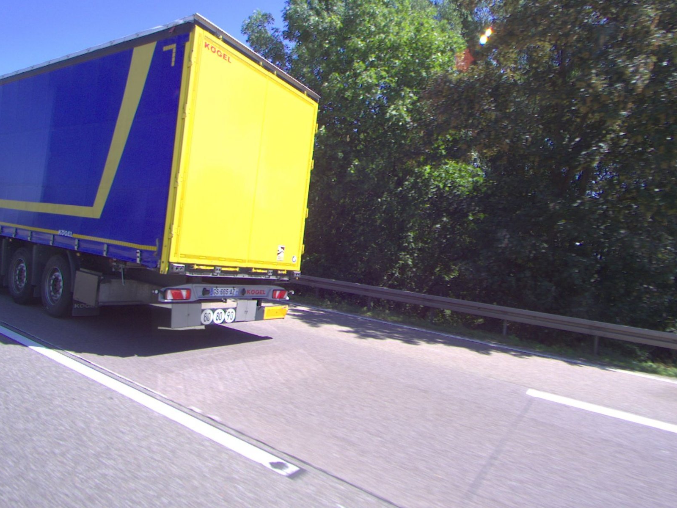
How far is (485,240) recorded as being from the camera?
1192 centimetres

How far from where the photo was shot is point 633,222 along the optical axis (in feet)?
38.7

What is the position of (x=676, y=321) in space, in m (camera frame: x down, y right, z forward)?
(1.63, 8.51, 10.33)

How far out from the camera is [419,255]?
15455mm

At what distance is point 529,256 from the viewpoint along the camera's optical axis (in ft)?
34.3

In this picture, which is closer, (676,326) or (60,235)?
(60,235)

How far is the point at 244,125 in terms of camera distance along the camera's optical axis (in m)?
4.61

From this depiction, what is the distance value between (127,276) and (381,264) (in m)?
8.81

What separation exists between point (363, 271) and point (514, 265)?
4908 mm

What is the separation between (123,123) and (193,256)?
244 cm

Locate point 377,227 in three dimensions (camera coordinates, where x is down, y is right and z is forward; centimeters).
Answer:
(-88, 133, 1428)

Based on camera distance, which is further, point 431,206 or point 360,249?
point 360,249

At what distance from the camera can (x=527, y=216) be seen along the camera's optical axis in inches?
428

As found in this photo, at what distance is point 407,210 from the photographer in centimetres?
1297

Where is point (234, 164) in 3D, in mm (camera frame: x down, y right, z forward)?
(-934, -1130, 4571)

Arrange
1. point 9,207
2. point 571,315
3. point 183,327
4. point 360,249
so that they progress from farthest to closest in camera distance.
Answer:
point 360,249 → point 571,315 → point 9,207 → point 183,327

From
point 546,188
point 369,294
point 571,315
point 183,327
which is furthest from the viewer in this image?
point 369,294

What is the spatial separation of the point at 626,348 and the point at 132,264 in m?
11.6

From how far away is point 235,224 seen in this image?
15.5 feet

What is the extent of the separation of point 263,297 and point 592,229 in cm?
886

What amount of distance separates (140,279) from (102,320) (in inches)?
29.5

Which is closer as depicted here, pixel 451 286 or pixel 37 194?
pixel 37 194

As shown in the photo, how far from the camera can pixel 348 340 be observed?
7.66m
